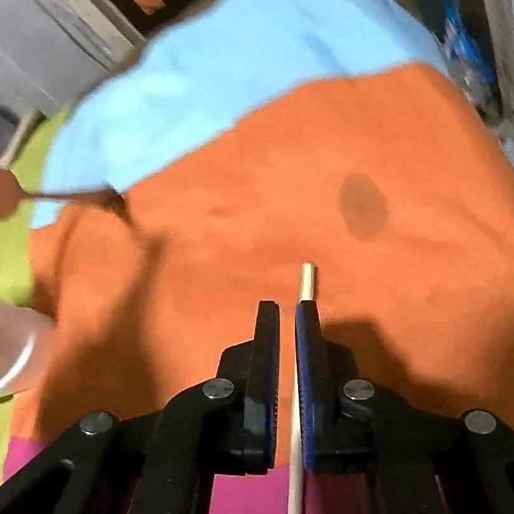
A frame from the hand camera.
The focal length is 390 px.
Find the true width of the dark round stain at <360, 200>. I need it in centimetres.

1.9

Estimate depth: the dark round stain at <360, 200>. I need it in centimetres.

16.6

